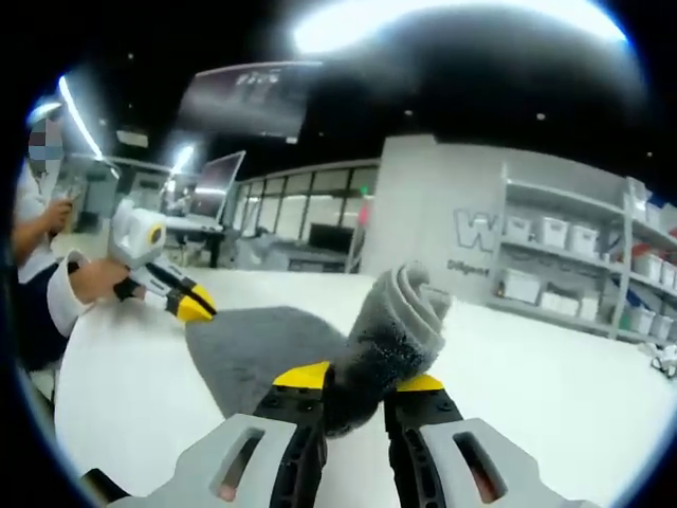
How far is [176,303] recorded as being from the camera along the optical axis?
21.9cm

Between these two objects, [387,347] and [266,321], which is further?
[266,321]

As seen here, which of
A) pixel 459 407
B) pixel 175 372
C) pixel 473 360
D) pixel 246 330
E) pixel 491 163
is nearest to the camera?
pixel 175 372

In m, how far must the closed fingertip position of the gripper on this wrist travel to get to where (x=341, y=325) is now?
0.309

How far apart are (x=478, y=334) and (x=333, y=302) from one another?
397 mm

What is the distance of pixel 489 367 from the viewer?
0.996 ft

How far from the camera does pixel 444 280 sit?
2689mm

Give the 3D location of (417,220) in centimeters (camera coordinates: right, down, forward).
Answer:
(88.5, -56.4, 291.7)

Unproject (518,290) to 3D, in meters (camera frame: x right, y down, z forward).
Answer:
(1.798, 0.307, 1.910)

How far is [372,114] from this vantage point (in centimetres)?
300.7

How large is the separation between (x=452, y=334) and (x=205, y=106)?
3.646 feet

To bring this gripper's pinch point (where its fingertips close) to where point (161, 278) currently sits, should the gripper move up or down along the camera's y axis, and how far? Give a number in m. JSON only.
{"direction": "up", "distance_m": 0.030}

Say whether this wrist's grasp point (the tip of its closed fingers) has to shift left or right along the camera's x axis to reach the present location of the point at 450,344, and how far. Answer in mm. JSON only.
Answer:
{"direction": "right", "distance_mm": 191}

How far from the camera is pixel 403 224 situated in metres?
3.037

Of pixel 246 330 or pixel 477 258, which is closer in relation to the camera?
pixel 246 330

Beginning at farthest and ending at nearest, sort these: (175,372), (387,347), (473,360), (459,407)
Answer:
(473,360), (459,407), (175,372), (387,347)

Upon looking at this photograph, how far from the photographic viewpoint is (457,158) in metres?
2.613

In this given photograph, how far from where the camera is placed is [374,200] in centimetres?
332.5

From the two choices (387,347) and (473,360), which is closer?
(387,347)

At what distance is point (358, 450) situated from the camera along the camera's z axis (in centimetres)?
13.3

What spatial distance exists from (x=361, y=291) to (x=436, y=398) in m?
0.732

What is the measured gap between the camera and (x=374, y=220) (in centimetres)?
331.1

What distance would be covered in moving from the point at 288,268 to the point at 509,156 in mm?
3199

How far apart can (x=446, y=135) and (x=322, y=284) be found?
3.071 meters

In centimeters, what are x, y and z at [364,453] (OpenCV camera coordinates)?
(1.0, 15.3, 13.0)

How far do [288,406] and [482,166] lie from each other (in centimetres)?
324.0

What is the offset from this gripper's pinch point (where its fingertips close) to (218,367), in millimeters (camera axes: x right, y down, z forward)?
(-144, 50, 47)
